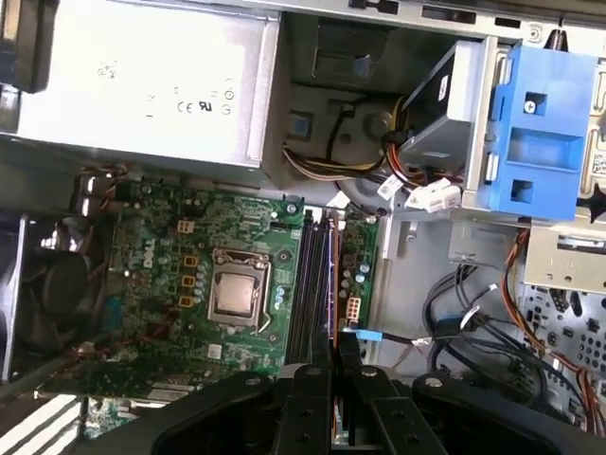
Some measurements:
Would you mind estimating how wide the processor socket is?
4.9 cm.
Say which is nearer to the lens: the processor socket or the fan.
The fan.
What's the length of the vector from the processor socket located at (240, 272) to the fan located at (51, 321)?
14.6 cm.
